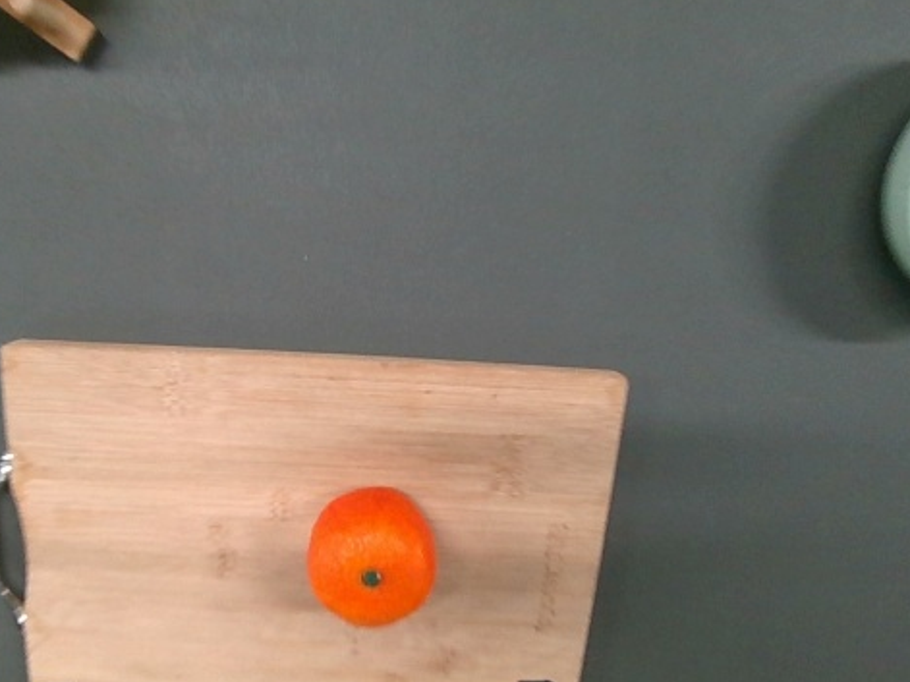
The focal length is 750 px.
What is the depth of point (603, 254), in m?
0.388
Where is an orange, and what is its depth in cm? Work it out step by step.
Pixel: (369, 555)
Edges: (371, 487), (371, 626)
Apparent size = 626 - 487 = 139 px
True size ≈ 7.2 cm
Distance = focal length · true size / apparent size = 750 · 7.2 / 139 = 38.8 cm
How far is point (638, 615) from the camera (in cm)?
44.8
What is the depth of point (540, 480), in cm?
41.1
